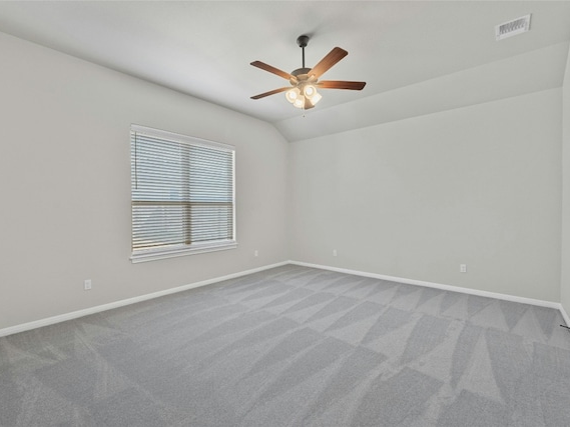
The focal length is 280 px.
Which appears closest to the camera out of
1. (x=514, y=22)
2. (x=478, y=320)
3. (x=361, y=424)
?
(x=361, y=424)

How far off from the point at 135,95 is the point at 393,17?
3.25m

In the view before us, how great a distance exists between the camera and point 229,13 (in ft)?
8.27

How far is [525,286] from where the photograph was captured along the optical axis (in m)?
3.82

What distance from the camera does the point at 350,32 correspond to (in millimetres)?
2826

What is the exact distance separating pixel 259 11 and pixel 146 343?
3.26m

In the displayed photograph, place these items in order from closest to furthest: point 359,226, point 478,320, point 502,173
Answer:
point 478,320
point 502,173
point 359,226

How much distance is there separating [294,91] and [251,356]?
102 inches

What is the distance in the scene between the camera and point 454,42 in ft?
10.0

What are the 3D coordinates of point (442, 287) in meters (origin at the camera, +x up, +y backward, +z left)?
(-1.15, -4.43, -2.43)

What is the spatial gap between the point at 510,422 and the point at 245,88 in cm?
436

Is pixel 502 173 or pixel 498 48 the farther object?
pixel 502 173

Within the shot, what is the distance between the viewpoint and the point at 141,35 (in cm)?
281

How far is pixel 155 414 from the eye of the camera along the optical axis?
173cm

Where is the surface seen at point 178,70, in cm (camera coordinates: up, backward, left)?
(184, -354, 137)

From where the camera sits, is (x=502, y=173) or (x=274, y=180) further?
(x=274, y=180)

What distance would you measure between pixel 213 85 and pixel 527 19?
3.55 m

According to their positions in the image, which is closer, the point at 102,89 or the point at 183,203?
the point at 102,89

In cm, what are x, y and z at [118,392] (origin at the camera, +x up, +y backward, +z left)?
(-126, -193, 118)

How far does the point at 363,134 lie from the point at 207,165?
2894 millimetres

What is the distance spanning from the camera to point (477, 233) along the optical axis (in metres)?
4.16

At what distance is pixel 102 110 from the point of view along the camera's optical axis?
3.45m

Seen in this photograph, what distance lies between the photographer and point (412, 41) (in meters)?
3.01
